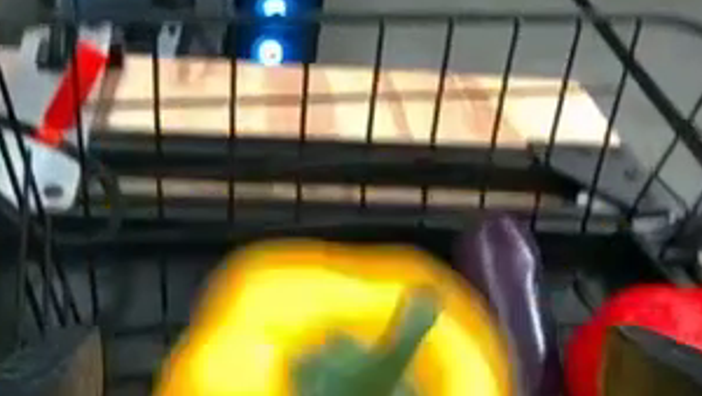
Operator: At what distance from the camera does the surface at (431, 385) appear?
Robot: Roughly 201 mm.
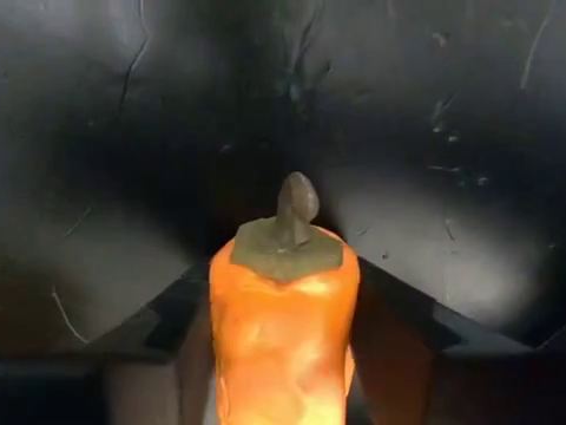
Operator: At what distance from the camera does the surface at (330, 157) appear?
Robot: Roughly 103 mm.
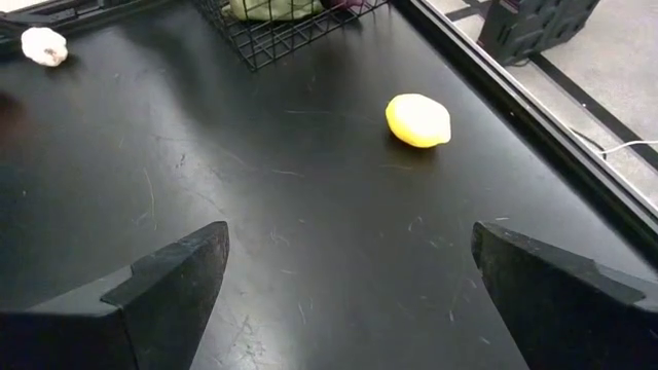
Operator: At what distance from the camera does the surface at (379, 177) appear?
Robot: Roughly 347 mm.
